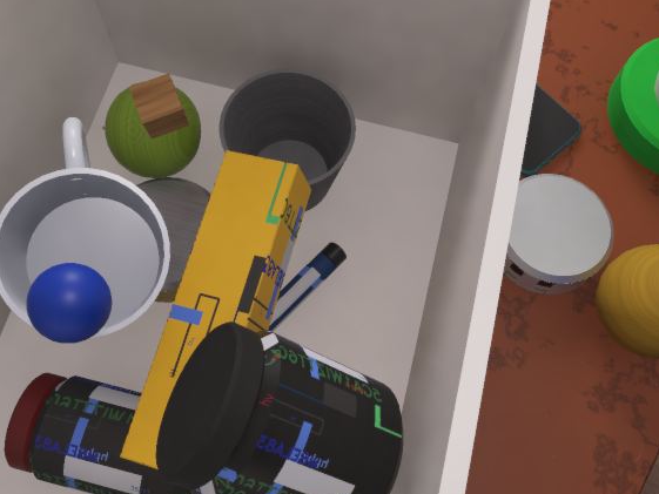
Q1. Distance of the block at (159, 106) from the lens?
A1. Somewhere near 0.464 m.

Q2. What's the range from the camera to the mug at (81, 234)?
A2. The depth is 0.482 m.

Q3. Looking at this photo, what's the depth of the cup at (291, 124)?
A3. It's roughly 0.557 m from the lens.

Q4. Ranking point (584, 440) and point (519, 142) by distance from the camera, which comes out farther?
A4. Point (584, 440), it's more distant.

